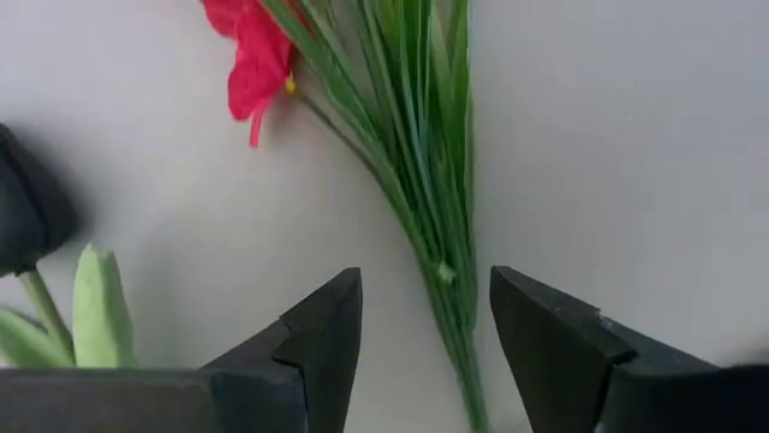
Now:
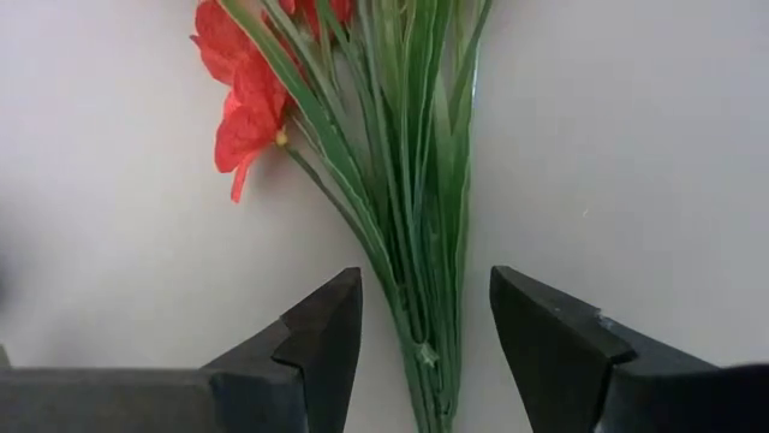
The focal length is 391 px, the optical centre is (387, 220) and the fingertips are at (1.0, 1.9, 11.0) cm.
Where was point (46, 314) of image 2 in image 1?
[117, 252]
